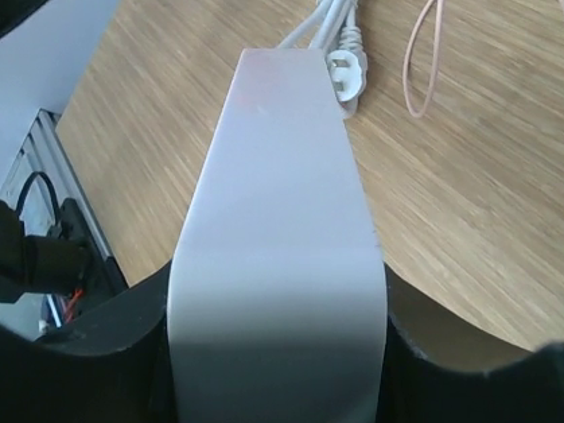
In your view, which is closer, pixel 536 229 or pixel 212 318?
pixel 212 318

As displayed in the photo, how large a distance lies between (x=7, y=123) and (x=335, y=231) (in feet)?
2.711

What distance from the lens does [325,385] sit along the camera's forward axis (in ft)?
0.255

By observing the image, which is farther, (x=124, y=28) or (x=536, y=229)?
(x=124, y=28)

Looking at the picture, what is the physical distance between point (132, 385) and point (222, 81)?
18.07 inches

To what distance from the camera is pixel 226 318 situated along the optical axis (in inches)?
2.92

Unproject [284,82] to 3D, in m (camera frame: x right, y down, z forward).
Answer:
(0.001, -0.035, 0.143)

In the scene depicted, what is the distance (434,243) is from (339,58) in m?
0.143

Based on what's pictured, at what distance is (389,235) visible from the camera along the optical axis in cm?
34.5

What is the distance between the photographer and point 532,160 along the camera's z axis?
0.949 feet

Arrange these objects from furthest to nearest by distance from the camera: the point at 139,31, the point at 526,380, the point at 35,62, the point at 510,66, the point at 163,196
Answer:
the point at 35,62, the point at 139,31, the point at 163,196, the point at 510,66, the point at 526,380

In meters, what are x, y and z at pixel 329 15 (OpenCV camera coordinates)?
(0.034, -0.142, 0.375)

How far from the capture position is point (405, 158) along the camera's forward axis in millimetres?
346

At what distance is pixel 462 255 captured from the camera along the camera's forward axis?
12.17 inches

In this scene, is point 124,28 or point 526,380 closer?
point 526,380

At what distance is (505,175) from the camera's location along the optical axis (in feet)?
0.980

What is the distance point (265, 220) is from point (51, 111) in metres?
0.818

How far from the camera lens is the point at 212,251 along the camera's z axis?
7.8 centimetres

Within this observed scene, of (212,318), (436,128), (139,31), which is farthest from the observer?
(139,31)

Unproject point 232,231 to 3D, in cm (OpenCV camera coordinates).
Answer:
(-0.8, 0.3, 8.3)

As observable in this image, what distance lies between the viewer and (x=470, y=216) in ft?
1.016

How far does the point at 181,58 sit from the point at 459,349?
1.753 feet

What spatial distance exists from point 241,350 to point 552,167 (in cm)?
26.0
